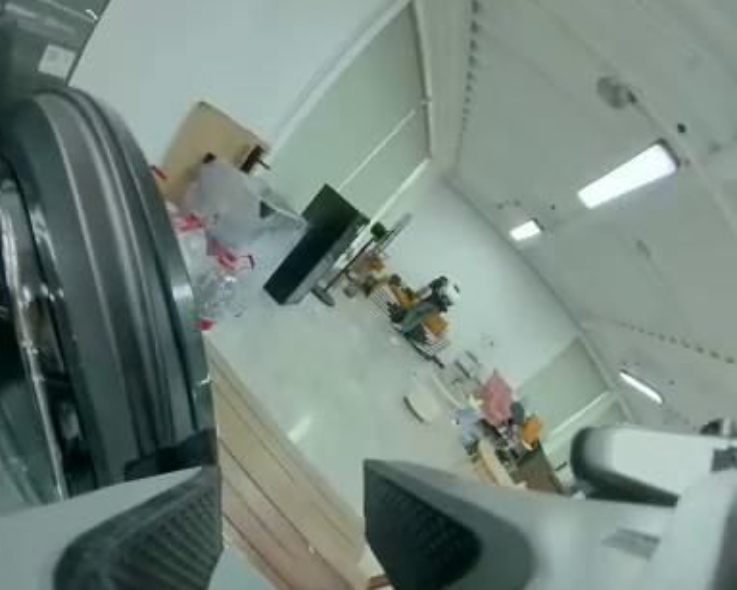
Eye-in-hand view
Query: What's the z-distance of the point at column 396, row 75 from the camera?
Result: 2.45 m from the camera.
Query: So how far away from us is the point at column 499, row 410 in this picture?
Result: 4.92 m from the camera.
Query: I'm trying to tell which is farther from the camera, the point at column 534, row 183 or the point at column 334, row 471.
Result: The point at column 534, row 183, by depth.
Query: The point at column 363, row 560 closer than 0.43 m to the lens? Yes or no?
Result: no
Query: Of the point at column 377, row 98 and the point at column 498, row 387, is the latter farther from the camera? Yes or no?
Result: yes
